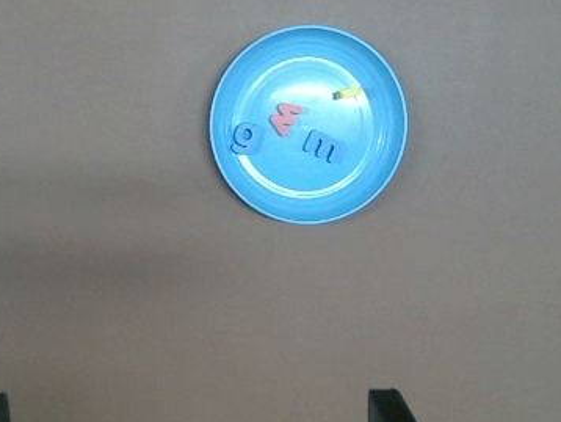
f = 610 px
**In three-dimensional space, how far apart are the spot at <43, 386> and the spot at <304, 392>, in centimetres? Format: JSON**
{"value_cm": 28.7}

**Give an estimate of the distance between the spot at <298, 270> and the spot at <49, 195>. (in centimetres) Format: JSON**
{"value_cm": 27.5}

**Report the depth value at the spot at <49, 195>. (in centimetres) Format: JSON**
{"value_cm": 61.9}

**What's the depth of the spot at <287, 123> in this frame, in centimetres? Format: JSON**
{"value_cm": 62.0}

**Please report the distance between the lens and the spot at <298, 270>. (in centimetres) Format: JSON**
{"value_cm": 65.5}

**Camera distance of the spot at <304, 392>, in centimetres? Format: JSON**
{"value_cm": 68.0}

